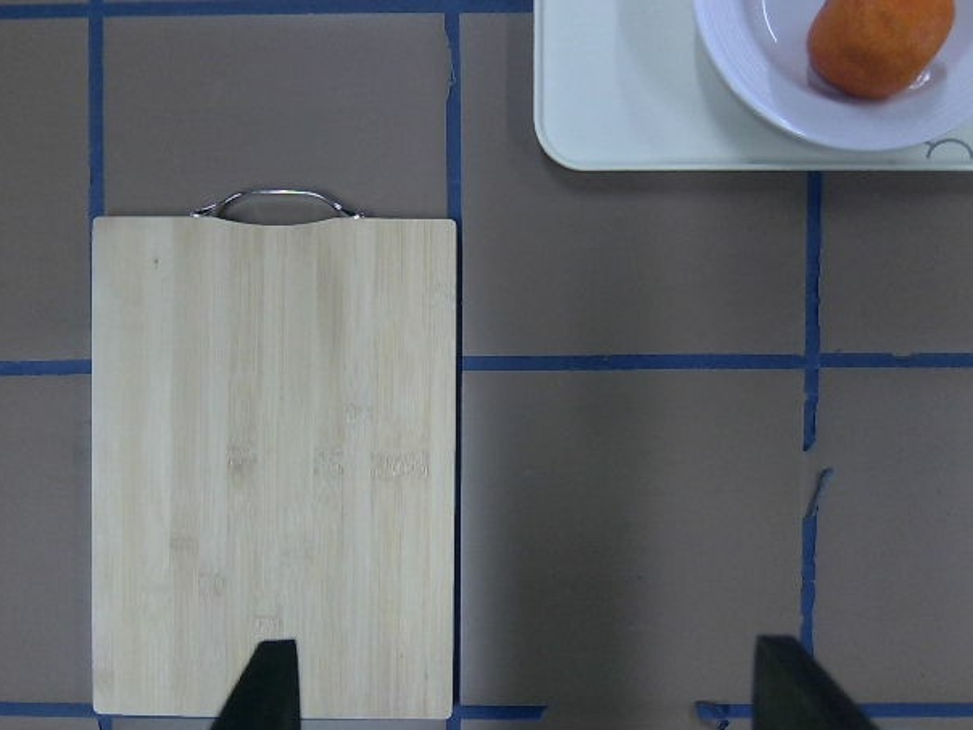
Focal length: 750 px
Would you say the orange is left or right of the gripper? Tell me briefly. Going by the photo, right.
how much up/down does the arm need to go, in the gripper's frame, to face the orange straight on
Tell me briefly. Target offset 22.6 centimeters up.
Robot self-check: advance 70 centimeters in gripper direction; still short of the orange? True or false? False
